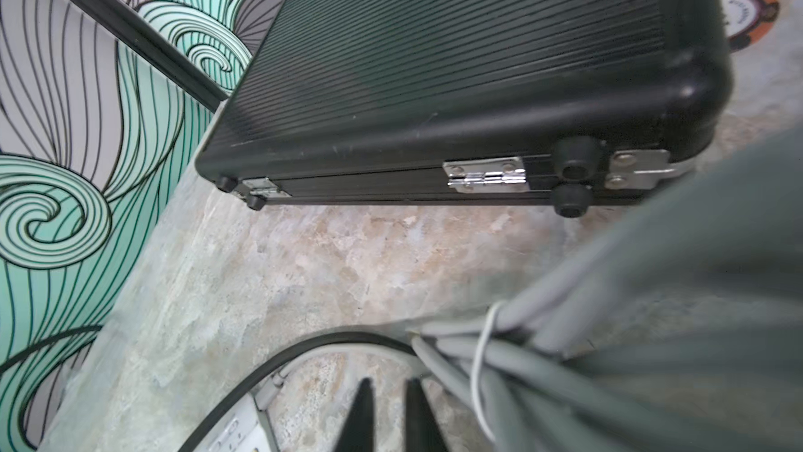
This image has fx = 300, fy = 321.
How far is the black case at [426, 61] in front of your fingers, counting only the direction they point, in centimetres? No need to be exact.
10 cm
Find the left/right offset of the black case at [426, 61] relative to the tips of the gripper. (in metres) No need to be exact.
right by 0.02 m
